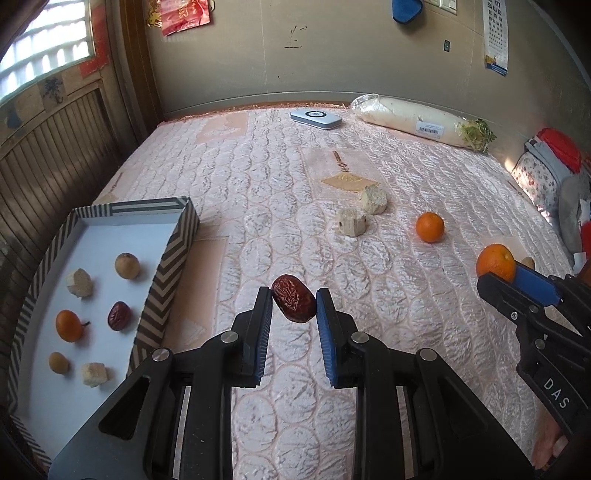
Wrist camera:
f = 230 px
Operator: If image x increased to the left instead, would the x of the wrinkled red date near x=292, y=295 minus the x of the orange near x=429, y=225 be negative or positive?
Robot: positive
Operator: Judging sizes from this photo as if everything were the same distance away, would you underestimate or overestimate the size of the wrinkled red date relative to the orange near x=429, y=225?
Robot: overestimate
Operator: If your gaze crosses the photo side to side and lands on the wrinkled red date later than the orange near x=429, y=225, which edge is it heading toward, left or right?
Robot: left
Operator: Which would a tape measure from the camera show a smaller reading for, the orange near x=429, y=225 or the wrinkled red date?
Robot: the wrinkled red date
